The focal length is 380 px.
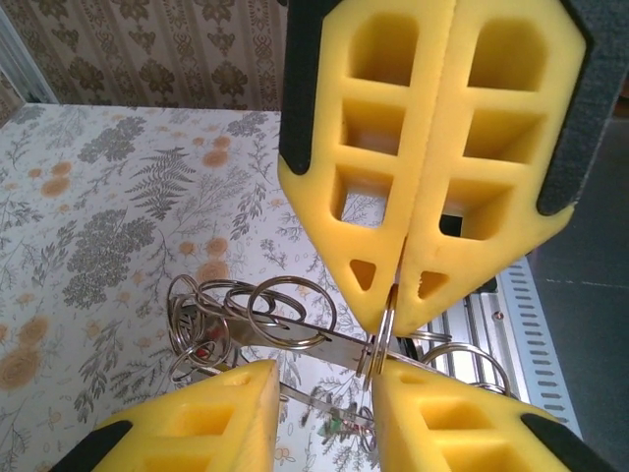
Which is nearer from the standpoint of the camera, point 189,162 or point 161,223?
point 161,223

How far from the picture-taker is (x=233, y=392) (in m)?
0.07

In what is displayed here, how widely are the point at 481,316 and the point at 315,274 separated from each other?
0.20 meters

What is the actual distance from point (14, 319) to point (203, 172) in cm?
30.0

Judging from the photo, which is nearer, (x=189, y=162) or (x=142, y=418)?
(x=142, y=418)

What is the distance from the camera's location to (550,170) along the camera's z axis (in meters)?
0.06

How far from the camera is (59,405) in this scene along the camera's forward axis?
37.4 centimetres

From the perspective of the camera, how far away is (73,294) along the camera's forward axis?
453 mm

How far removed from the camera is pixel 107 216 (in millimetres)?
530

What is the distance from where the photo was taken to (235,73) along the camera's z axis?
2.300 ft

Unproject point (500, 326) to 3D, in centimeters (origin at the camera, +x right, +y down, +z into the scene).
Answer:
(20.3, 10.0, 42.2)

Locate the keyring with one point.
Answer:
(285, 324)

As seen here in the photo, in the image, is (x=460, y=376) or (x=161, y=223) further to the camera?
(x=161, y=223)

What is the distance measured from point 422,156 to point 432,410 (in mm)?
47

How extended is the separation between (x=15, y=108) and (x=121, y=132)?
25.9 cm

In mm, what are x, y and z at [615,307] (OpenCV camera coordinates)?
(341, 81, 434)

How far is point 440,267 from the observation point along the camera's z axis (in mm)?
70

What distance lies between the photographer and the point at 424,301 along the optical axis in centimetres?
7.3
